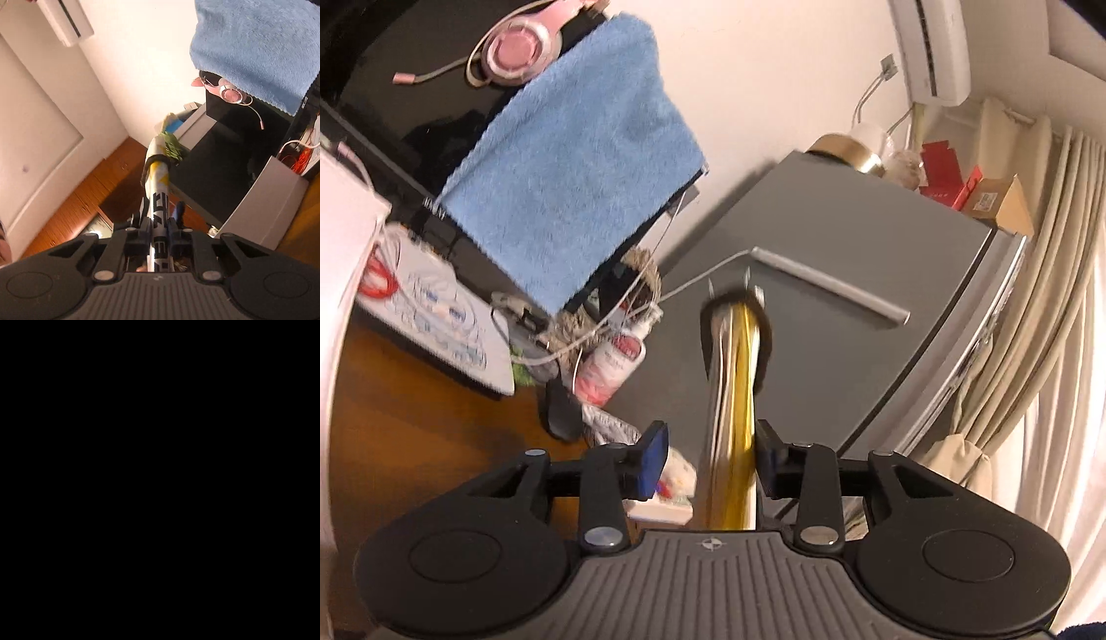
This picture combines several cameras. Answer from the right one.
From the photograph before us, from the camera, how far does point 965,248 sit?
1.541ft

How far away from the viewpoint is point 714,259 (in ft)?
2.259

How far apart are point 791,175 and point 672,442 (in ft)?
1.904

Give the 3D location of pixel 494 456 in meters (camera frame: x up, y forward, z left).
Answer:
(-0.102, 0.279, 0.199)

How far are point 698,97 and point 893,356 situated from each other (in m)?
0.606

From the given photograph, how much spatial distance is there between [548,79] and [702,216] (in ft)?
1.720

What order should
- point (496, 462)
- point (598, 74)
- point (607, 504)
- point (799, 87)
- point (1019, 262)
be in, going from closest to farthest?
1. point (607, 504)
2. point (496, 462)
3. point (598, 74)
4. point (1019, 262)
5. point (799, 87)

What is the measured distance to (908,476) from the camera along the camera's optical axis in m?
0.082

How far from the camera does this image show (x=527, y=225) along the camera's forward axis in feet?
1.447

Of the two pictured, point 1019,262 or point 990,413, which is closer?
point 1019,262

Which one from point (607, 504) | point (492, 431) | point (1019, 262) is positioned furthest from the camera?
point (1019, 262)

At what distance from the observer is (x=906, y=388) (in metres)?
0.439

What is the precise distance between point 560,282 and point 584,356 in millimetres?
130

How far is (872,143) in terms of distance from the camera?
66.4cm

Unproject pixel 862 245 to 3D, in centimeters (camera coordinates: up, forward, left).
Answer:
(16.6, 55.8, -24.7)

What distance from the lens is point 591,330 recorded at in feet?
1.948

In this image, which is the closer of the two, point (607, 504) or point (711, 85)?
point (607, 504)

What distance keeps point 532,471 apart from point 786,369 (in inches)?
18.68

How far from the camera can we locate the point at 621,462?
0.095m

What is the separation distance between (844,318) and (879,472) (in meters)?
0.468

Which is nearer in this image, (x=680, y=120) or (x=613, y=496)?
(x=613, y=496)

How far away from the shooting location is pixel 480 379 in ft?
1.011

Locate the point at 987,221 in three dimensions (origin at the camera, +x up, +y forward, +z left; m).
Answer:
(0.211, 0.469, -0.467)
